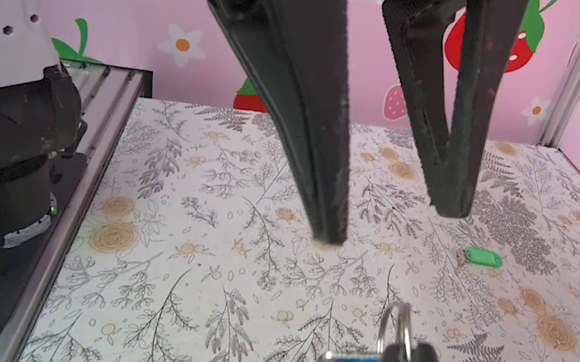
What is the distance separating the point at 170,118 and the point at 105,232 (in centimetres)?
20.5

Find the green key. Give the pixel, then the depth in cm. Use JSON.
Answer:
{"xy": [480, 257], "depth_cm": 53.1}

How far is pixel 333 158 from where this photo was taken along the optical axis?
0.352ft

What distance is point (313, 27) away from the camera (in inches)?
3.75

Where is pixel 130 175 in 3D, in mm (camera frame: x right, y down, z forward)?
(-164, -10, 567)

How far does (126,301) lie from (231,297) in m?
0.081

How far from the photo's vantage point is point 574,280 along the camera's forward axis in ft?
1.704

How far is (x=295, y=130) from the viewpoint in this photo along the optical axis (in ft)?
0.405

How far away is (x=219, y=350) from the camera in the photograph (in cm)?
41.8

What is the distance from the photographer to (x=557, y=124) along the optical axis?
796mm

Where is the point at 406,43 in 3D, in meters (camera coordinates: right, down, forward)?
(0.038, -0.043, 0.145)

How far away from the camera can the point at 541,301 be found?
0.489m

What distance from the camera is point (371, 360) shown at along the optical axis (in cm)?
11.2

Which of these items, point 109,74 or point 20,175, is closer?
point 20,175

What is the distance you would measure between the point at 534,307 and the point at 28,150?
49.4cm

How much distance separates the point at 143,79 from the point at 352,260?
420mm

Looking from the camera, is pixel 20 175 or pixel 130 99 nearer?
pixel 20 175

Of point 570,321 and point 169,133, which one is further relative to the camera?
point 169,133
